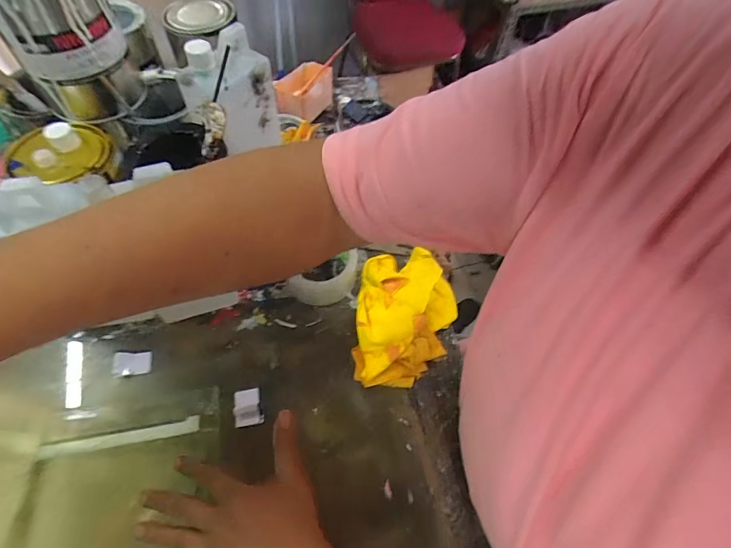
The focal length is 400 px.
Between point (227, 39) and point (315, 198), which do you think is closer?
point (315, 198)

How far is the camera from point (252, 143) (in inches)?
20.79

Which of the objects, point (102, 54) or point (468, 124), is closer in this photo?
point (468, 124)

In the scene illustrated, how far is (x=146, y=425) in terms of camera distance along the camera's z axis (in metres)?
0.447

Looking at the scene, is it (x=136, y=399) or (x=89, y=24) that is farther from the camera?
(x=136, y=399)

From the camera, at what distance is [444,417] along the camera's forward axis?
0.469m

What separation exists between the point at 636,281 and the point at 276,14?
1569 millimetres

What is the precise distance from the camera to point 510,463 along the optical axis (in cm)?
31.6

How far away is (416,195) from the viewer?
0.273m

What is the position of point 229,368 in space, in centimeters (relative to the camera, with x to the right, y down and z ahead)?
(-16.5, 11.5, 48.3)

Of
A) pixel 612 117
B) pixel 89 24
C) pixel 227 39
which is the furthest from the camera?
pixel 227 39

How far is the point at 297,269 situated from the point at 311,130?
1.507 feet

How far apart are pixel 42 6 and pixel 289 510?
51.5 centimetres

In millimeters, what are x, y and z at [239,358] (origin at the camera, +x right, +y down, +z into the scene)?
(-156, 104, 491)

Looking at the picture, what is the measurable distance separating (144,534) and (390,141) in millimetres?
425

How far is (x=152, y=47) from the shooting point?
2.045 feet

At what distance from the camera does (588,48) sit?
0.205 m

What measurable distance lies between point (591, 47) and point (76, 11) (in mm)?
450

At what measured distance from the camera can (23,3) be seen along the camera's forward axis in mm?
354

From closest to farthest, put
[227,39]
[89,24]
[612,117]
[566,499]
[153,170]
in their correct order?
[612,117], [566,499], [153,170], [89,24], [227,39]

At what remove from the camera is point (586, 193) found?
0.225 metres

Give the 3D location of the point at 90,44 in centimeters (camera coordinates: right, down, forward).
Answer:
(-27.9, -23.3, 40.2)

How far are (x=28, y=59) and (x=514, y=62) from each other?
46.0 centimetres
